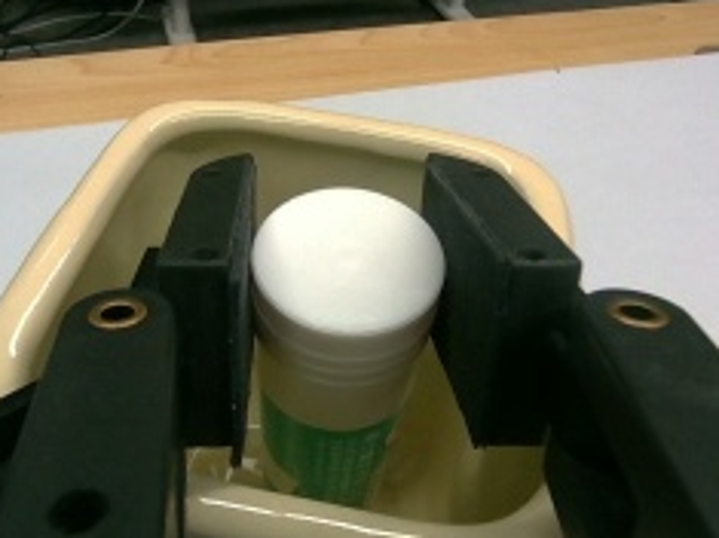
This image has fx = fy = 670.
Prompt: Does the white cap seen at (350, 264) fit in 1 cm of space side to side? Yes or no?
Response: no

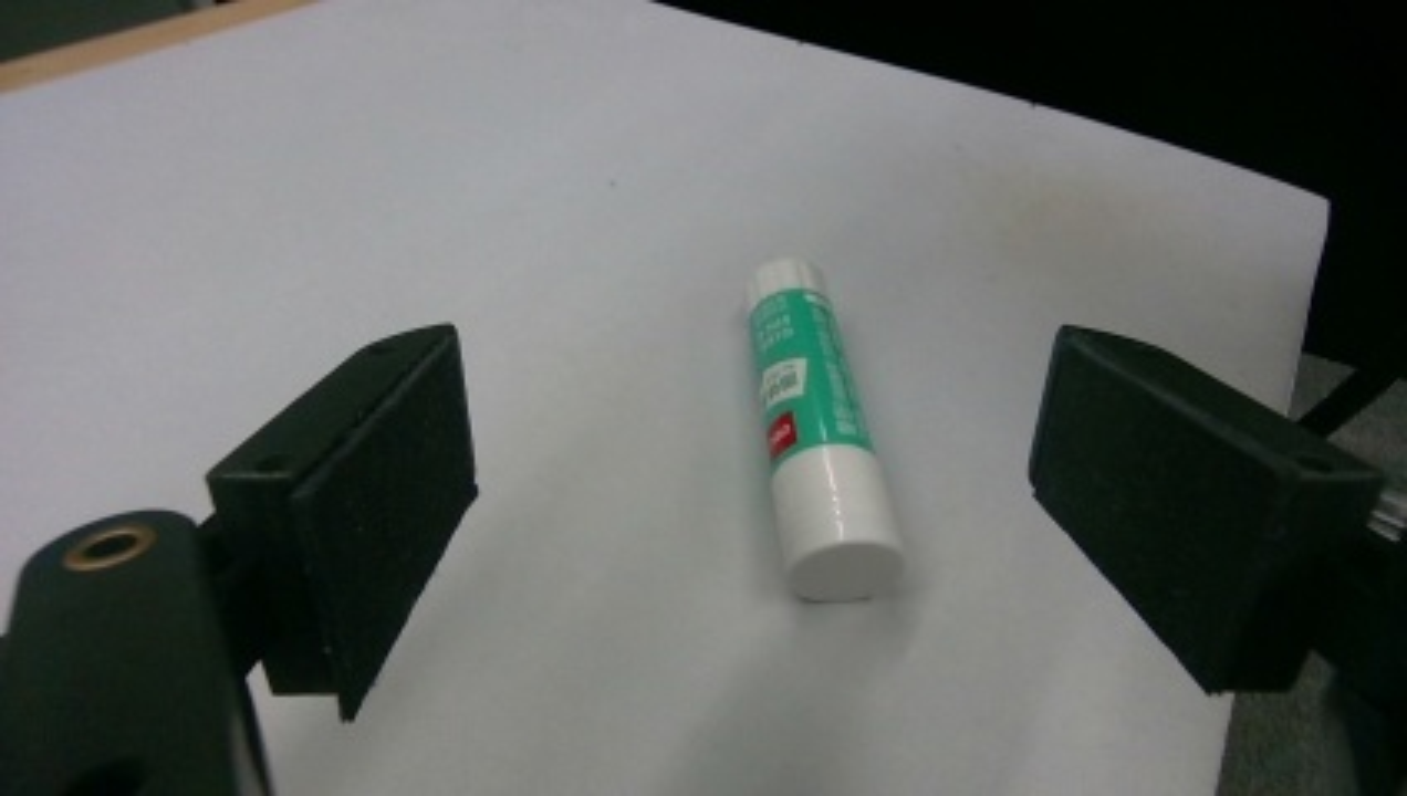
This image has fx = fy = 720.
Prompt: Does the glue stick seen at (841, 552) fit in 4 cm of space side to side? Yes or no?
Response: yes

